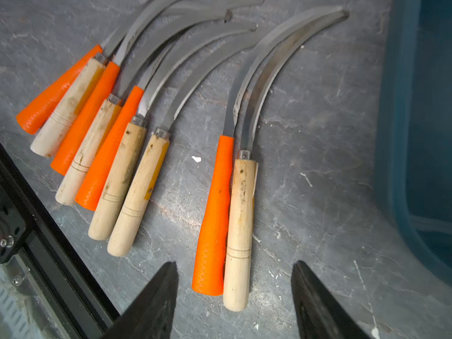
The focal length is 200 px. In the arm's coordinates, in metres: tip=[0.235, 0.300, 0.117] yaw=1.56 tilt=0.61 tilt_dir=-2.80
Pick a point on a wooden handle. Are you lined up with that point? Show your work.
Wooden handle: pixel (238, 252)
Going straight down, the gripper lands at: (261, 224)
Offset right in the picture ≈ -0.019 m
Offset up in the picture ≈ -0.020 m
Picture right, in the arm's axes = (cos(yaw), sin(yaw)) = (cos(1.56), sin(1.56)) = (0.011, 1.000)
Picture up, in the arm's axes = (-sin(yaw), cos(yaw)) = (-1.000, 0.011)
Move = offset right × picture right + offset up × picture up = -0.019 × (0.011, 1.000) + (-0.020) × (-1.000, 0.011) = (0.020, -0.019) m
Goal = tip + move = (0.235, 0.300) + (0.020, -0.019) = (0.255, 0.281) m
Length of the move = √(0.020² + (-0.019)²) = 0.028 m
Lined up (within 0.02 m)? 0.028 ≥ 0.02, so no
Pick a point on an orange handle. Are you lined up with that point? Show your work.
Orange handle: pixel (210, 253)
Going straight down, the gripper lands at: (261, 224)
Offset right in the picture ≈ -0.048 m
Offset up in the picture ≈ -0.025 m
Picture right, in the arm's axes = (cos(yaw), sin(yaw)) = (cos(1.56), sin(1.56)) = (0.011, 1.000)
Picture up, in the arm's axes = (-sin(yaw), cos(yaw)) = (-1.000, 0.011)
Move = offset right × picture right + offset up × picture up = -0.048 × (0.011, 1.000) + (-0.025) × (-1.000, 0.011) = (0.024, -0.048) m
Goal = tip + move = (0.235, 0.300) + (0.024, -0.048) = (0.259, 0.252) m
Length of the move = √(0.024² + (-0.048)²) = 0.054 m
Lined up (within 0.02 m)? 0.054 ≥ 0.02, so no
